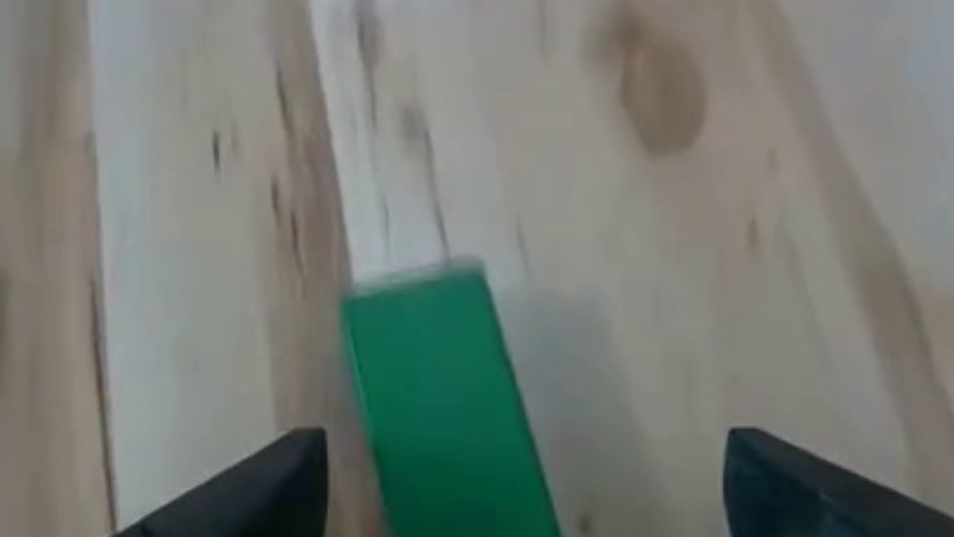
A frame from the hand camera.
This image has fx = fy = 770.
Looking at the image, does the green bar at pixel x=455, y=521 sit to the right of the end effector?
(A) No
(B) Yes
A
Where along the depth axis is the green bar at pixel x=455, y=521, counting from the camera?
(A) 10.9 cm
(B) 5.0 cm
A
